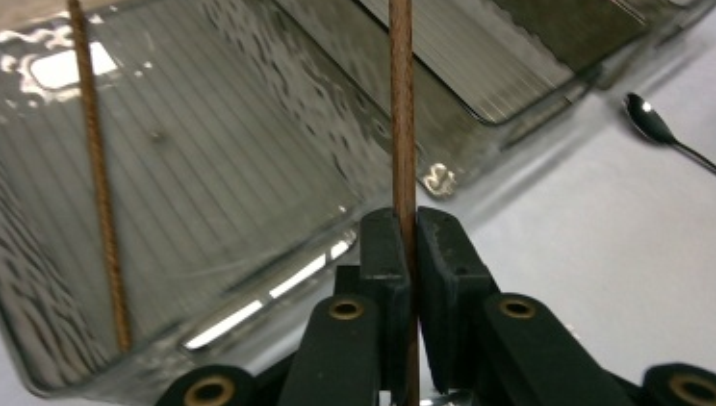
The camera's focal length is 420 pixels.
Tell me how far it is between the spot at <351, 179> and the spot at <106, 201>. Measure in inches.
~5.2 in.
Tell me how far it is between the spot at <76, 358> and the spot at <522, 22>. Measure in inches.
~13.7 in.
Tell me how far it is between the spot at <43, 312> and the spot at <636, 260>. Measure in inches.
~12.1 in.
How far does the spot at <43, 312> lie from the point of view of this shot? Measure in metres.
~0.158 m.
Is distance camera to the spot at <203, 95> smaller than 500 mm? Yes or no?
Yes.
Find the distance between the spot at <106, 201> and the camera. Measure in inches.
~8.9 in.
